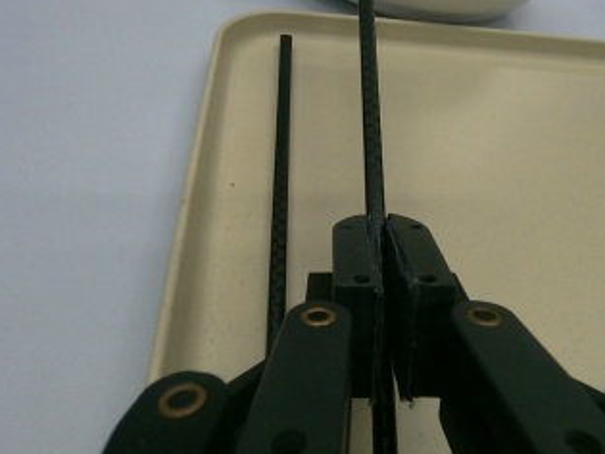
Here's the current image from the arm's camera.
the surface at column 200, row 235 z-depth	0.13m.
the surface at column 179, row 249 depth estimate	0.12m.
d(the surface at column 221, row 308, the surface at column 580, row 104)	0.21m.
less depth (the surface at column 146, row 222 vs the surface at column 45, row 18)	The surface at column 146, row 222.
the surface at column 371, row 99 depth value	0.13m.
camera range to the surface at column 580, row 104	0.21m.
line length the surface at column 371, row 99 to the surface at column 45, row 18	0.19m.
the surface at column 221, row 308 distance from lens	0.12m.
